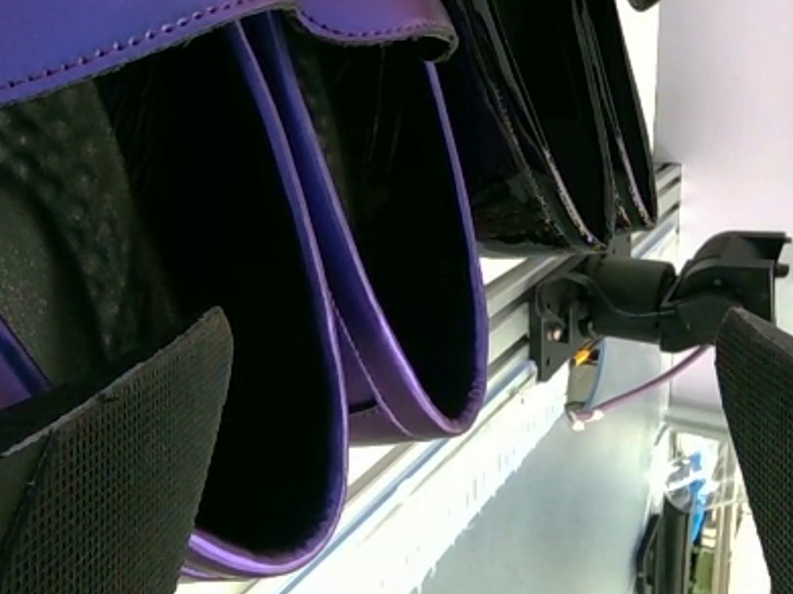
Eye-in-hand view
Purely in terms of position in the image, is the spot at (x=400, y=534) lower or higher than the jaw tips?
lower
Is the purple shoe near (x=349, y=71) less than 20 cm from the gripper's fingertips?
yes
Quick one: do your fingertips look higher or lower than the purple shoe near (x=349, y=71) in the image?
lower
